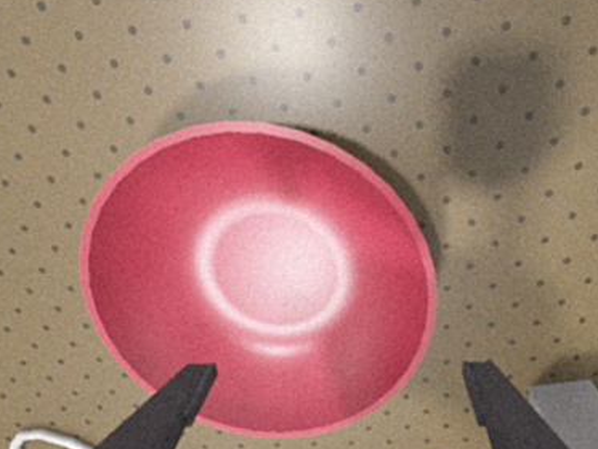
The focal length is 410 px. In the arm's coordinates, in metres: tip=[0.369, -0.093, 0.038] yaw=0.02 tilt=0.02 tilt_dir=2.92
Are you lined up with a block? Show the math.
Block: pixel (593, 436)
Where the gripper would land: (351, 265)
Offset right in the picture ≈ 0.100 m
Offset up in the picture ≈ -0.066 m
Picture right, in the arm's axes = (cos(yaw), sin(yaw)) = (cos(0.02), sin(0.02)) = (1.000, 0.020)
Picture up, in the arm's axes = (-sin(yaw), cos(yaw)) = (-0.020, 1.000)
Move = offset right × picture right + offset up × picture up = 0.100 × (1.000, 0.020) + (-0.066) × (-0.020, 1.000) = (0.101, -0.064) m
Target = tip + move = (0.369, -0.093) + (0.101, -0.064) = (0.470, -0.157) m
Length of the move = √(0.101² + (-0.064)²) = 0.120 m
Lined up (within 0.02 m)? 0.120 ≥ 0.02, so no
